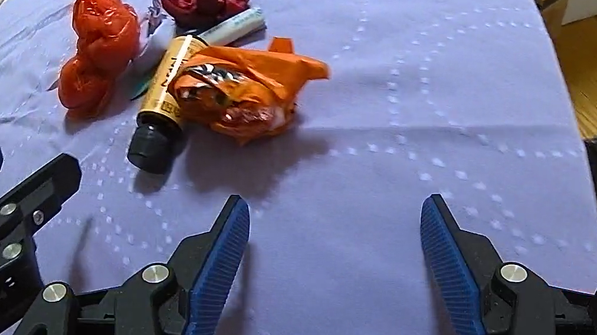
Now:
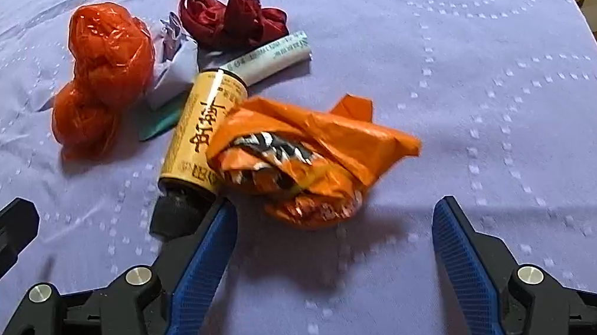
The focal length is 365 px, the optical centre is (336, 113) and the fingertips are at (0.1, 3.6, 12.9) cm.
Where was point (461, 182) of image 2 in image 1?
[379, 108]
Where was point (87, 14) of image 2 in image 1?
out of view
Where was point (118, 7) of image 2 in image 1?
out of view
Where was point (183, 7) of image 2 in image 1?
out of view
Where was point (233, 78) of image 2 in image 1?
[198, 40]
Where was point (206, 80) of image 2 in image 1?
[178, 43]
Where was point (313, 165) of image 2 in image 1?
[240, 83]
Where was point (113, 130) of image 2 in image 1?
[107, 92]
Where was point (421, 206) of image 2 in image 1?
[342, 128]
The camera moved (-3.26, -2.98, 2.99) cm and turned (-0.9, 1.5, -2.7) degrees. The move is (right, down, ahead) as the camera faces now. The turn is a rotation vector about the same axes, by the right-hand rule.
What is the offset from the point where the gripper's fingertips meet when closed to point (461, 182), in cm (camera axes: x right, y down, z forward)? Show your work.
Match in image 1: (379, 108)
Lens distortion: too large to triangulate
Depth ≈ 12.9 cm
Right of the camera ≈ 4.7 cm
Down from the camera ≈ 2.6 cm
From the fingertips = (right, down, depth) − fingertips = (4.7, 2.6, 12.9) − (0.1, 3.6, 12.9) = (4.6, -1.0, 0.0) cm
Between the fingers? maybe
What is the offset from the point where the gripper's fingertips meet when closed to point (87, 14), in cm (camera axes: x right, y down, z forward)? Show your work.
Match in image 1: out of view, so can't triangulate
Depth ≈ 12.8 cm
Right of the camera ≈ -10.9 cm
Down from the camera ≈ -4.3 cm
From the fingertips = (right, down, depth) − fingertips = (-10.9, -4.3, 12.8) − (0.1, 3.6, 12.9) = (-11.0, -7.9, -0.1) cm
Between the fingers? no
